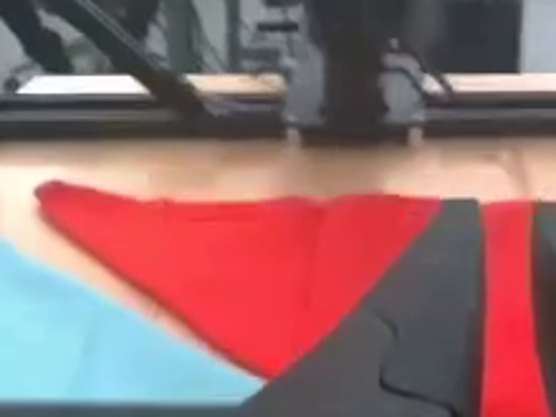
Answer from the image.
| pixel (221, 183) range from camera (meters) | 0.66 |
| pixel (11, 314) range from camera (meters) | 0.50 |
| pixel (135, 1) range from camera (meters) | 2.09 |
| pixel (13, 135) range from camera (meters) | 0.76 |
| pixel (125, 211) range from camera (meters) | 0.60 |
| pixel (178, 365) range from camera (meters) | 0.45 |
